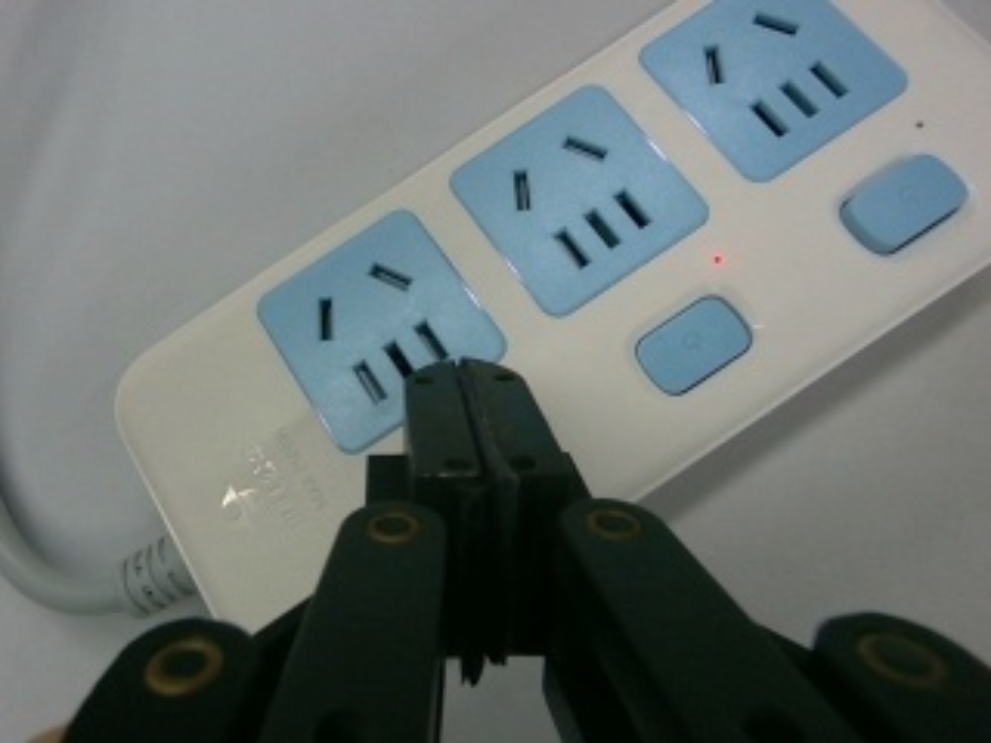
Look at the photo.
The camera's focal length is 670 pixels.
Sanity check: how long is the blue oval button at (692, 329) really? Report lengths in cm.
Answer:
1.8 cm
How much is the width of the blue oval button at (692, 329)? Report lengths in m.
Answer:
0.011 m
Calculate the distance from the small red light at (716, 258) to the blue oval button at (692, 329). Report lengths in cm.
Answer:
1.4 cm
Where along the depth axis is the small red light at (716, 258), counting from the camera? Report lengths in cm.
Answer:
11.5 cm
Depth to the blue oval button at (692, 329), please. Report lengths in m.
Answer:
0.113 m
